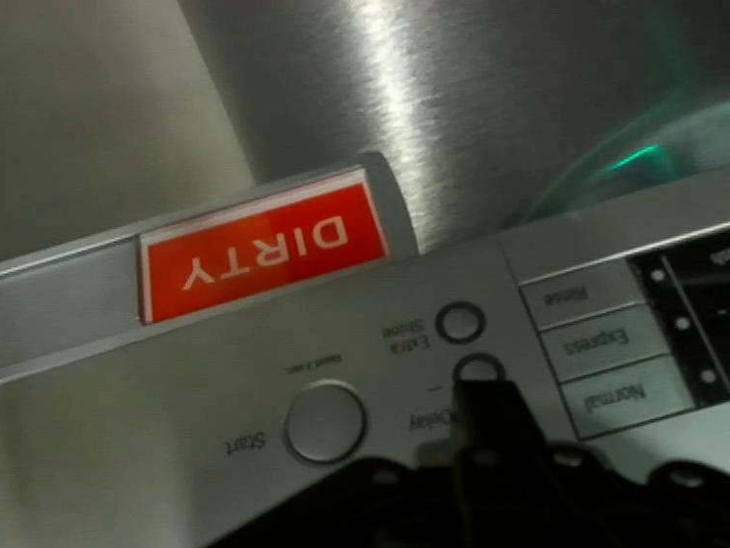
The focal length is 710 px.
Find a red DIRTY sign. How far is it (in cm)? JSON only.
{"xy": [266, 244], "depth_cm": 22.9}
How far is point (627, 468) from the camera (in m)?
0.17
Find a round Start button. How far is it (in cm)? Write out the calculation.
Position in the image: (326, 421)
Endpoints: (284, 423), (366, 423)
Span in the image = 366 - 284 = 82 px
Actual span ~ 2.2 cm
Distance from the camera = focal length * actual span / span in the image = 710 * 2.2 / 82 = 19.0 cm
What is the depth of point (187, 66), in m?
0.30
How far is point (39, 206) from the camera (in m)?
0.27
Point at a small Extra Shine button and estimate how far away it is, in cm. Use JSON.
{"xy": [460, 321], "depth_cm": 19.0}
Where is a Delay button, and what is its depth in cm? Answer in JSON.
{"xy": [480, 368], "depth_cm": 18.3}
